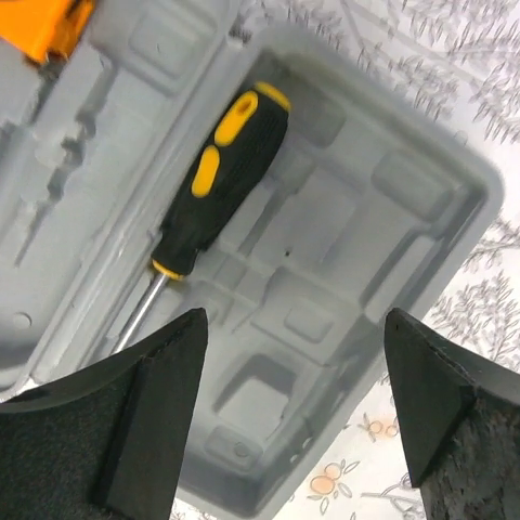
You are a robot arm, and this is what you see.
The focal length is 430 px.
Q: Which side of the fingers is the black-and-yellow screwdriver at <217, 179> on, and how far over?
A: 3.0cm to the left
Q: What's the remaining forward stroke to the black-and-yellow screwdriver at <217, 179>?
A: 4.8cm
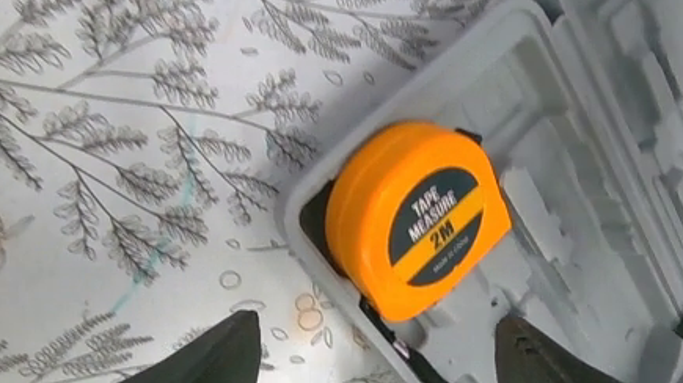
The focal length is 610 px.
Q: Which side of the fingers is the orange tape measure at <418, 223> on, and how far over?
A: 1.3cm to the right
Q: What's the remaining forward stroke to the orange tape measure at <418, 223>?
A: 4.5cm
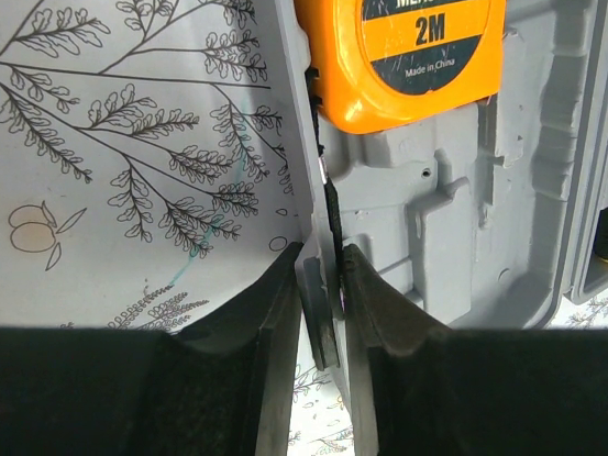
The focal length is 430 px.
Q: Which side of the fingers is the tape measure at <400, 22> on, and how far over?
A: 2.1cm to the right
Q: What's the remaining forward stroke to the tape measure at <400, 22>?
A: 1.7cm
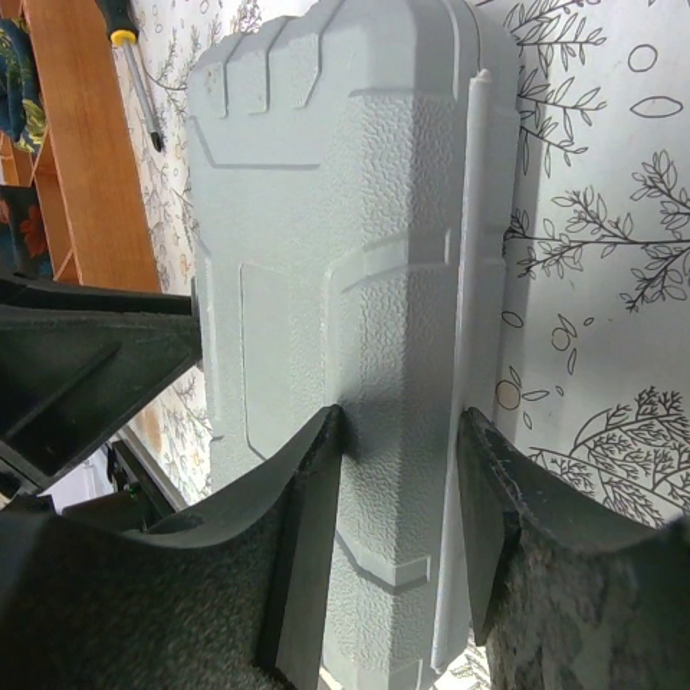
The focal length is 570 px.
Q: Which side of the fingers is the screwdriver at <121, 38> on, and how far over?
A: 17.5cm to the left
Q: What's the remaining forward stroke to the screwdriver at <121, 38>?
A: 28.6cm
